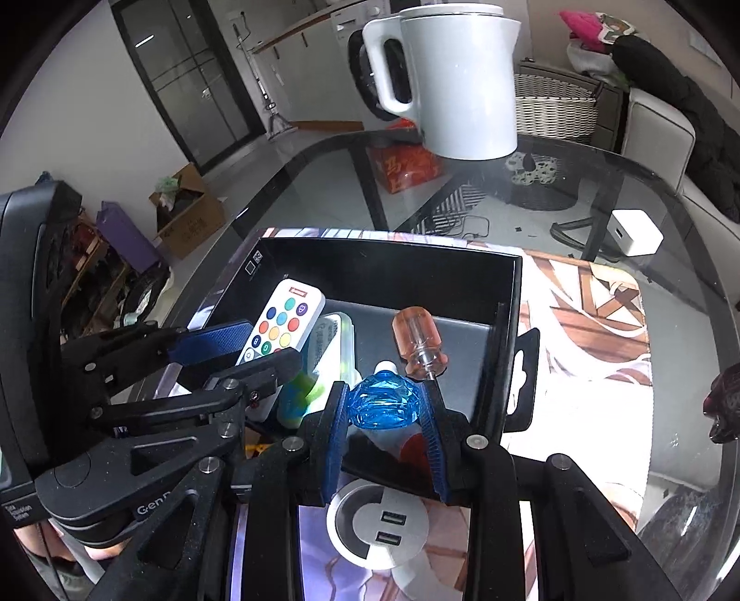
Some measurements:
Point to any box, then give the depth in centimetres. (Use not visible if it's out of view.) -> (384,259), 18 cm
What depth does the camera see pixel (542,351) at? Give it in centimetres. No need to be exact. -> 17 cm
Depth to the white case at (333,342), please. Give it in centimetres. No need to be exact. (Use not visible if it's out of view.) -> 18 cm
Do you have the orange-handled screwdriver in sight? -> yes
